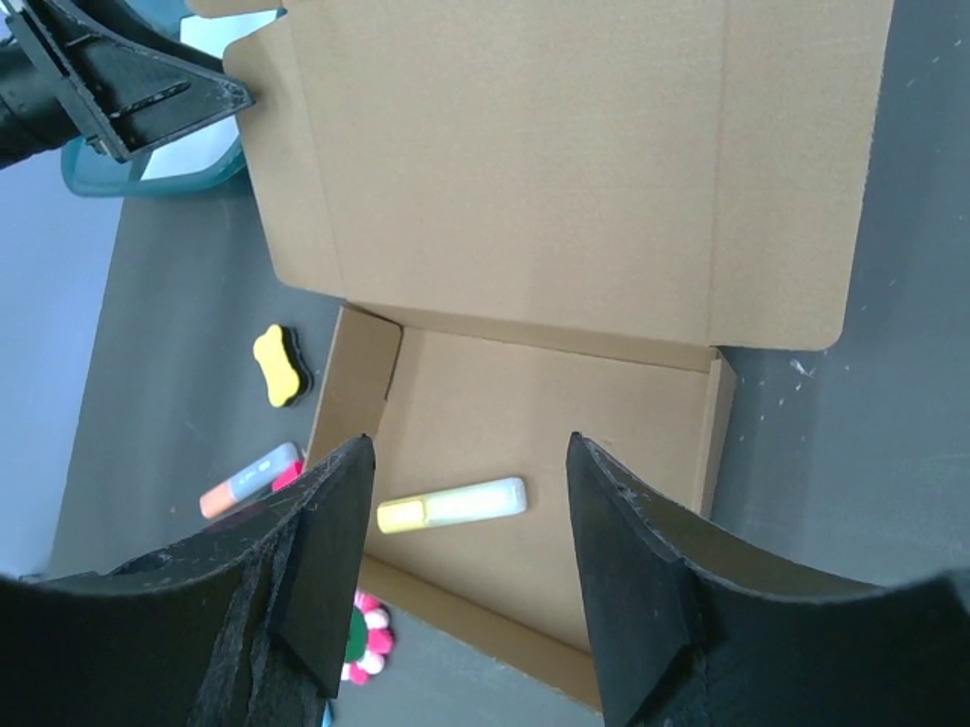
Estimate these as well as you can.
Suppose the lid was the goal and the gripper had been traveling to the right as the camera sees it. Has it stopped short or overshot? stopped short
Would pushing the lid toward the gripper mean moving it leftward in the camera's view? yes
